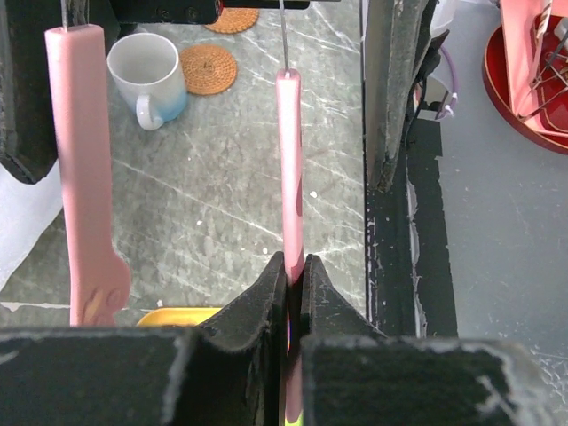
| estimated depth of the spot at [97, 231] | 129 mm |
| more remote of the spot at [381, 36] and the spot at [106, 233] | the spot at [106, 233] |
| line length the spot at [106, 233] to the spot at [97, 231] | 5 mm |
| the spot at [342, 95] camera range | 616 mm |
